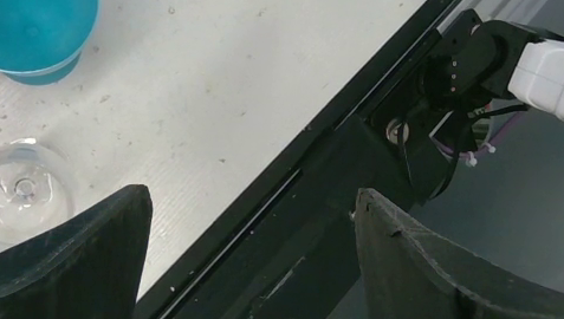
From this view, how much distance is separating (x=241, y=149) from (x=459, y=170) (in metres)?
0.279

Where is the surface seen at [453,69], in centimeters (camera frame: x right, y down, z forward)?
(17.7, -9.4, 53.0)

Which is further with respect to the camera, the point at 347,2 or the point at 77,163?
the point at 347,2

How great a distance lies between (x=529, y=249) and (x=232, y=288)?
409 millimetres

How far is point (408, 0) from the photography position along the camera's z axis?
1.897 ft

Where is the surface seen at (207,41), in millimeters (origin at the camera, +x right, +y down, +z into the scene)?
(-72, -114, 488)

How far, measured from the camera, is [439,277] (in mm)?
82

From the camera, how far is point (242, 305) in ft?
1.710

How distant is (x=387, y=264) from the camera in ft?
0.355

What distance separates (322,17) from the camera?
1.759 feet

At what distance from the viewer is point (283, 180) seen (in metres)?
0.537

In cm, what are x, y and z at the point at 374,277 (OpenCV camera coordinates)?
(2.2, 2.8, 12.3)

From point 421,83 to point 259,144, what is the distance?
0.671ft

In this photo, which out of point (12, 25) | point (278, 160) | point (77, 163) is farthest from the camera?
point (278, 160)

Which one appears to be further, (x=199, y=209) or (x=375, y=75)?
(x=375, y=75)

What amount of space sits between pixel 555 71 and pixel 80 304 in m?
0.435

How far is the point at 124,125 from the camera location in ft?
1.518

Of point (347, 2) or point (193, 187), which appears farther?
point (347, 2)

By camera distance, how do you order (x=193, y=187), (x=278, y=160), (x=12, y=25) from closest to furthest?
(x=12, y=25), (x=193, y=187), (x=278, y=160)

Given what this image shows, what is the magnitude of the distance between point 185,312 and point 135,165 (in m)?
0.151

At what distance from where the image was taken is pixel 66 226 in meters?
0.107

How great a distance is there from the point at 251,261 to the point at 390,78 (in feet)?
0.836

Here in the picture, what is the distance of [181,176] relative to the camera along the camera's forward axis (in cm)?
48.8
